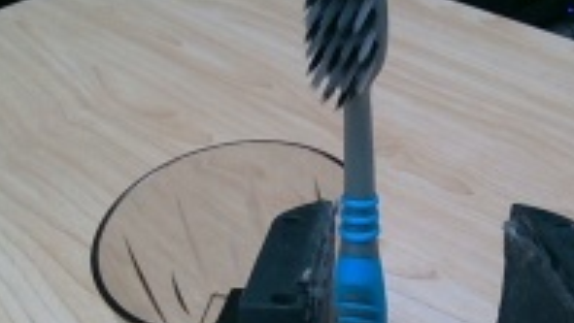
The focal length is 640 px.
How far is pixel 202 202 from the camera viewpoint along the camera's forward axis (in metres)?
0.215

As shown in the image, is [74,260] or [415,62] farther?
[415,62]

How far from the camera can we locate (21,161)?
0.395 meters

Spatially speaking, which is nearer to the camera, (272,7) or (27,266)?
(27,266)

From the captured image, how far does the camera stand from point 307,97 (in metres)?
0.414

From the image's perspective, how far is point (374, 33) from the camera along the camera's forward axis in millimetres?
107

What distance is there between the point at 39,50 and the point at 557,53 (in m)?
0.374

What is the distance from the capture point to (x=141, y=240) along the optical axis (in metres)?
0.200

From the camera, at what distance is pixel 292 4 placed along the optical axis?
52.6 centimetres

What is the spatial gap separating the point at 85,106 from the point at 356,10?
0.358 metres

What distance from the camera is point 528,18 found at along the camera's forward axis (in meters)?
1.678

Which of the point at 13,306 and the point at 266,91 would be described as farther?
the point at 266,91

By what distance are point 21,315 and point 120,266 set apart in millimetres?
139

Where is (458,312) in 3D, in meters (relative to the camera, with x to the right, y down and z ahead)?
(0.074, 0.065, 0.262)

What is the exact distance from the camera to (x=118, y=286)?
178 mm

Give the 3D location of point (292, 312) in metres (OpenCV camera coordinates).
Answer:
(0.001, 0.018, 0.073)

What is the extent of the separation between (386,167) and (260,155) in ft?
0.507

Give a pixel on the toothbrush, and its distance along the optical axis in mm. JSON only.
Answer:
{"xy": [354, 178], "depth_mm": 112}
